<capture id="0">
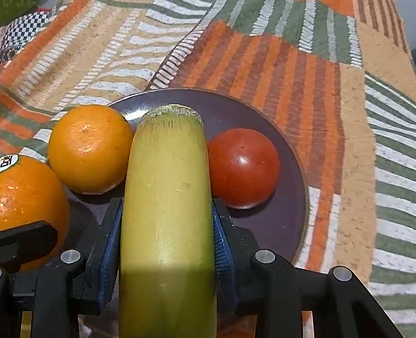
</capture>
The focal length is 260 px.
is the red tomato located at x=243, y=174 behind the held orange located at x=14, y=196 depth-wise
Yes.
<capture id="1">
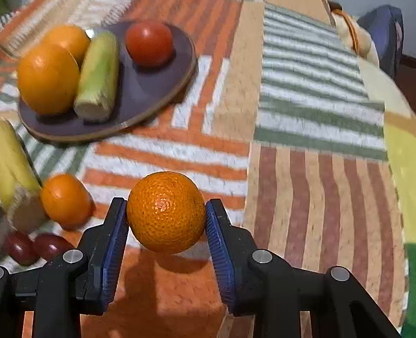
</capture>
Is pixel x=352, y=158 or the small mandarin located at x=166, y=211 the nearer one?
The closer one is the small mandarin located at x=166, y=211.
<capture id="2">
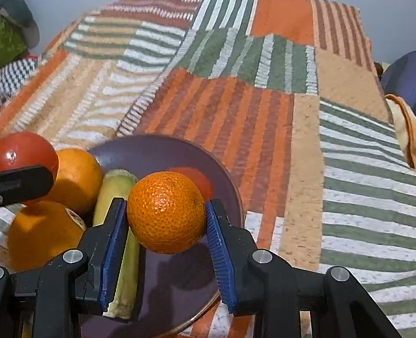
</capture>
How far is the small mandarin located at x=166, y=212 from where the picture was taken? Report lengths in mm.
It's about 101mm away.
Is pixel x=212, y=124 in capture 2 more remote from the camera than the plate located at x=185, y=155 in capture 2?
Yes.
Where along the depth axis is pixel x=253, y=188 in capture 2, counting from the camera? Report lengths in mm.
It's roughly 229mm from the lens.
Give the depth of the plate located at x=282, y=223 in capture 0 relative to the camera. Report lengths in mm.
I'd say 160mm.
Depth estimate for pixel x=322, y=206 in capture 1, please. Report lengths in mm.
Pixel x=322, y=206 in capture 1 sits about 167mm away.
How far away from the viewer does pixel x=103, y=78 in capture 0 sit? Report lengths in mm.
Looks like 246mm.
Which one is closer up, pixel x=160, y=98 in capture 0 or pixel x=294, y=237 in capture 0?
pixel x=294, y=237 in capture 0
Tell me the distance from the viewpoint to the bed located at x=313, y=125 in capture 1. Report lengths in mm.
The camera is 207mm from the bed located at x=313, y=125 in capture 1.
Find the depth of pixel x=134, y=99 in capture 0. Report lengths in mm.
Somewhere near 217mm.
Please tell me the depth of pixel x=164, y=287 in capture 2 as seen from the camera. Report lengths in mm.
Depth: 172mm.
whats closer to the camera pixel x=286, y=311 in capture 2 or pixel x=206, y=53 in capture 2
Pixel x=286, y=311 in capture 2 is in front.
